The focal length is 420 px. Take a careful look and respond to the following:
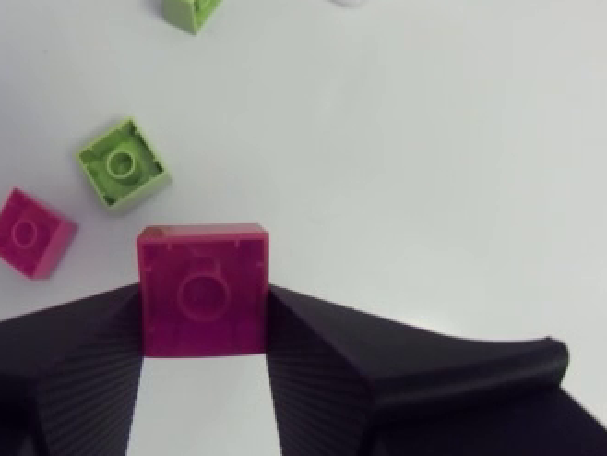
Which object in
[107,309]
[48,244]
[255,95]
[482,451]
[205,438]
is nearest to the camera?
[482,451]

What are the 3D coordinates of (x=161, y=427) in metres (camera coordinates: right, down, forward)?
(-0.063, 0.099, 0.179)

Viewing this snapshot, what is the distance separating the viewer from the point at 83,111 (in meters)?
0.188

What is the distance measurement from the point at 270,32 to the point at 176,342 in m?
0.176

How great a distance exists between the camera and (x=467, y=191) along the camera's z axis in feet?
0.720

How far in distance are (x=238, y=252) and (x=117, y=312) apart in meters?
0.034

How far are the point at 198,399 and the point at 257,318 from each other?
107 millimetres

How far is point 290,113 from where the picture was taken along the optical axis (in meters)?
0.206

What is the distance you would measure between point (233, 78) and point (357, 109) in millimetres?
66

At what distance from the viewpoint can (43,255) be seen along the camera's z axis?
158mm

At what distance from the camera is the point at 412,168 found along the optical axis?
0.215 metres

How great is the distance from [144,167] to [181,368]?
0.096m

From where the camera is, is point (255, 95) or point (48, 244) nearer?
point (48, 244)

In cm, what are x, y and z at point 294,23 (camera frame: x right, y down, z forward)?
(-0.1, -11.2, 21.3)

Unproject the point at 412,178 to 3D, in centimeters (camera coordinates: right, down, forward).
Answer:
(5.8, -2.5, 21.4)

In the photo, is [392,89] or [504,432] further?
[392,89]

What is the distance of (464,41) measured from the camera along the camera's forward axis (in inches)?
9.15

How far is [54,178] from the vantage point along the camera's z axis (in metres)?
0.182

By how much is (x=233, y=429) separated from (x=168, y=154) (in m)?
0.138

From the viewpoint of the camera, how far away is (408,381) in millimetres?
46

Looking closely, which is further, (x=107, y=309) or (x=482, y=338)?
(x=482, y=338)

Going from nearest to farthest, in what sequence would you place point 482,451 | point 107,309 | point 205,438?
point 482,451 < point 107,309 < point 205,438

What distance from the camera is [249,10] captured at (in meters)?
0.210
